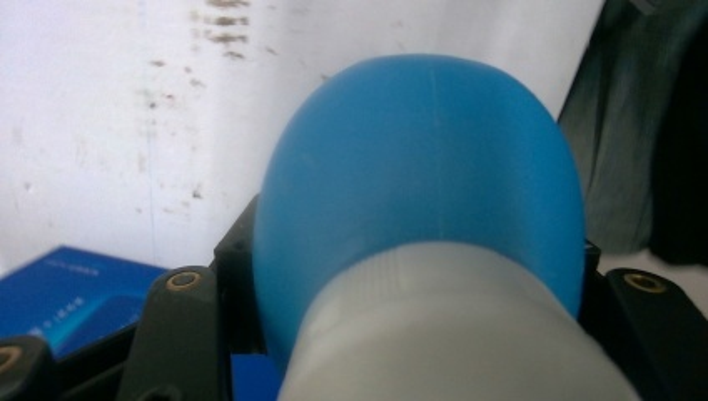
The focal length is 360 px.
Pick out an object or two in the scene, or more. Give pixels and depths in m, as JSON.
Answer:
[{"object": "white cap", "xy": [451, 333], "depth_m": 0.052}]

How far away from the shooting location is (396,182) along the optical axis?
77 mm

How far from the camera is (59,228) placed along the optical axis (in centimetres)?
32.6

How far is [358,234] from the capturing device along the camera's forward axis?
7.6 cm

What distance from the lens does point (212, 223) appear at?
307 millimetres

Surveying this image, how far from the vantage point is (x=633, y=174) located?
0.360 metres

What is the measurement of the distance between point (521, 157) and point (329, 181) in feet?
0.140

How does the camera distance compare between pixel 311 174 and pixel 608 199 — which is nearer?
pixel 311 174

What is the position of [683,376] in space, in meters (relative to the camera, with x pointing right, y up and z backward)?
(0.055, -0.030, -0.061)

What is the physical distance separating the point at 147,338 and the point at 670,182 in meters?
0.438

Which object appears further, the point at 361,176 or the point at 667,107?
the point at 667,107

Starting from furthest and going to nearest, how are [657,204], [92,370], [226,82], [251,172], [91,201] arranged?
[657,204]
[91,201]
[251,172]
[226,82]
[92,370]

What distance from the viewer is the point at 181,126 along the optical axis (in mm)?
278

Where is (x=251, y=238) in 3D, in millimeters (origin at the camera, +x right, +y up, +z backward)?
(-27, -10, -97)

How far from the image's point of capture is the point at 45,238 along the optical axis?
0.332 m

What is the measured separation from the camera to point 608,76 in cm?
33.9

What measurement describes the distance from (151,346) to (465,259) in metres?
0.059

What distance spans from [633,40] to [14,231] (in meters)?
0.591
